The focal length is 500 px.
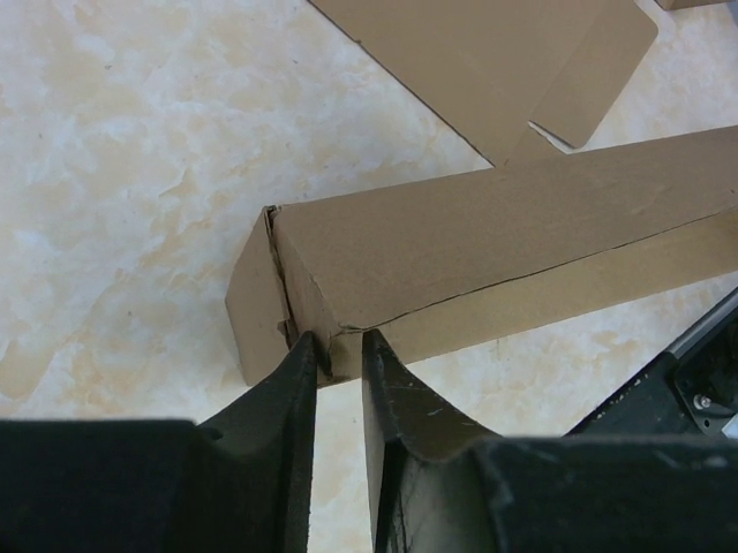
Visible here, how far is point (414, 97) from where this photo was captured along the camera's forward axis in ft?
1.33

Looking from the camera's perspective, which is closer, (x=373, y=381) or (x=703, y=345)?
(x=373, y=381)

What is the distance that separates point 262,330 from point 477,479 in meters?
0.18

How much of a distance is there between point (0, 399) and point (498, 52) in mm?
453

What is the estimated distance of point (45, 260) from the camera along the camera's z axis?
11.36 inches

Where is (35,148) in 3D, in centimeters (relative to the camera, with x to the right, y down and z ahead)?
(-20.7, -8.0, 29.5)

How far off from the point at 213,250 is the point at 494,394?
9.36 inches

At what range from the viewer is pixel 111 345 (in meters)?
0.30

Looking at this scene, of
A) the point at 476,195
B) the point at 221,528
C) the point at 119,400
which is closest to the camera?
the point at 221,528

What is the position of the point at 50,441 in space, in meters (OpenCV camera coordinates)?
(-0.021, 0.011, 0.032)

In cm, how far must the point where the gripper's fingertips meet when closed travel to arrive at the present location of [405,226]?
4.4

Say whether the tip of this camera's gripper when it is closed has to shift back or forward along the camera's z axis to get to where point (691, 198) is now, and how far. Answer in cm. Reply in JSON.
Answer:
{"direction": "forward", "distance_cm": 4.8}

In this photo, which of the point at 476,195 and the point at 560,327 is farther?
the point at 560,327

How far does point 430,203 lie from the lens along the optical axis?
0.580 ft

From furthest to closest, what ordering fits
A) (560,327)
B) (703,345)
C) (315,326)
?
(703,345) > (560,327) > (315,326)

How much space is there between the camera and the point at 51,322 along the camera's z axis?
28.5 cm

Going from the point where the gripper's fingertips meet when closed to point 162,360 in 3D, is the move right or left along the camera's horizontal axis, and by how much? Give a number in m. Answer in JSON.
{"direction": "left", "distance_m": 0.122}

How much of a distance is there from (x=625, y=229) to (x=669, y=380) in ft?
1.15

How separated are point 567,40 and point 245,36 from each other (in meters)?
0.30

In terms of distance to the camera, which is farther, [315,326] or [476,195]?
[476,195]

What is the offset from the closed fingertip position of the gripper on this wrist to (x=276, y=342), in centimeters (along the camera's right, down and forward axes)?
(-2.7, 0.6, 3.8)

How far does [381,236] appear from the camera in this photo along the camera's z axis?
160 millimetres

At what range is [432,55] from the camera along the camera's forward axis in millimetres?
417

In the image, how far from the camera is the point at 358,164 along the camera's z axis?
0.38 metres

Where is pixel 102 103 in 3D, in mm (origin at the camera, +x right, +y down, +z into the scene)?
(-175, -113, 314)

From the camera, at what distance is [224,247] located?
1.085ft

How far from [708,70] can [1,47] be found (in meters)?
0.66
